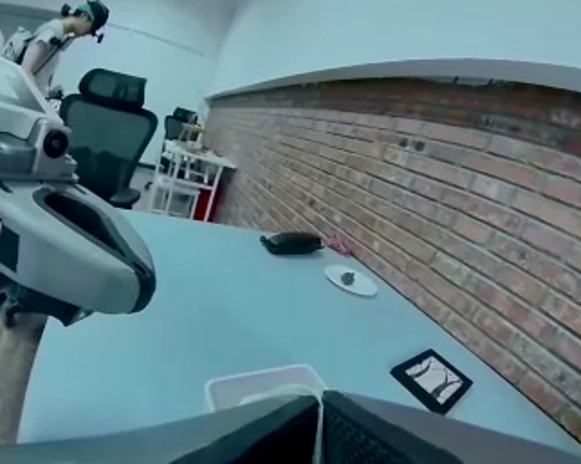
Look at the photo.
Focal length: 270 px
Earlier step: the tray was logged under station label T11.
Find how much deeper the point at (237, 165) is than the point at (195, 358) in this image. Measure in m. 2.059 metres
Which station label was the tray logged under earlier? Station label T11
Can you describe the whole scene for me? A robot's gripper reaches over a long pale table beside a brick wall, with a few objects such as a framed picture, a white plate and a dark elongated item on it. Part of a white robot is on the left, and behind it are office chairs, a small white stand and a person wearing headgear.
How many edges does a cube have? Twelve edges
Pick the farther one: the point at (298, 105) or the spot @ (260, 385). the point at (298, 105)
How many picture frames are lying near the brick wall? There is one picture frame.
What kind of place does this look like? An office or robotics lab
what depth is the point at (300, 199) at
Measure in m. 1.373 metres
